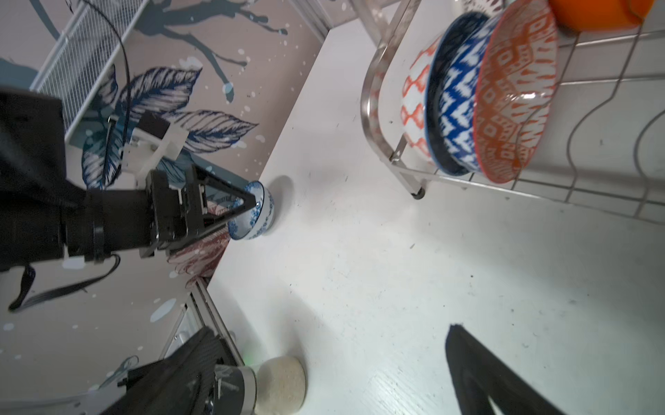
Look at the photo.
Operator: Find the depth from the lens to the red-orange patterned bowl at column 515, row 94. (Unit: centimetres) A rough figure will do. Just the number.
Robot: 21
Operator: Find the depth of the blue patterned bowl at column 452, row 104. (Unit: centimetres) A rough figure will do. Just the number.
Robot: 16
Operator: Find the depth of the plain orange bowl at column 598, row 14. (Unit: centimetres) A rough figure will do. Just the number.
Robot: 17
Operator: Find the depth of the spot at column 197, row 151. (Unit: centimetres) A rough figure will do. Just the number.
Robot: 55
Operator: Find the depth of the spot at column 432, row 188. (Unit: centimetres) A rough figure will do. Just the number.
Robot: 29
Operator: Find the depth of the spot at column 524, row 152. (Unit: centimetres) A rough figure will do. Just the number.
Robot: 20
